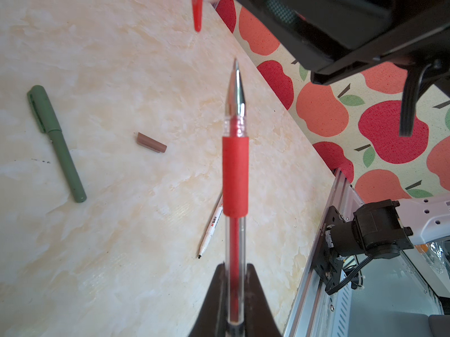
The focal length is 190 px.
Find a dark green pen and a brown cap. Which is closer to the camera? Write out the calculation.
Dark green pen: pixel (38, 100), depth ~ 21.1 cm
Brown cap: pixel (145, 141), depth ~ 26.8 cm
Depths: 21.1 < 26.8
Closer: dark green pen
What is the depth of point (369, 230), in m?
0.35
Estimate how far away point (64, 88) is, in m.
0.24
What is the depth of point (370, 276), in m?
0.48
